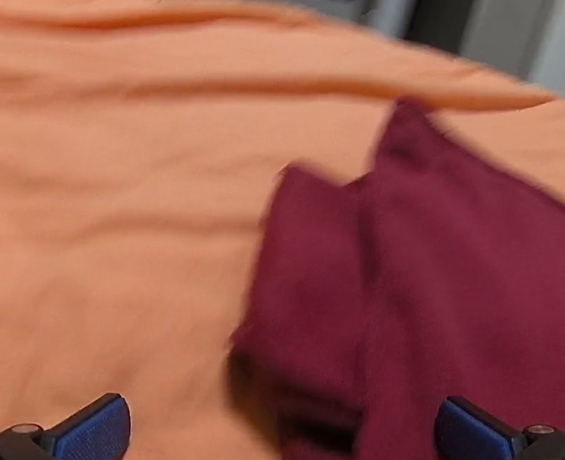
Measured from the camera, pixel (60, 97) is 33.0 centimetres away.
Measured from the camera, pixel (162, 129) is 32.8 centimetres away.
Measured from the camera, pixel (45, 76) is 34.1 centimetres away.
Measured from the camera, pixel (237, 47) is 50.7 centimetres away.
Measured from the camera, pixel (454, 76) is 64.1 centimetres away.
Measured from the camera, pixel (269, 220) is 24.0 centimetres away.
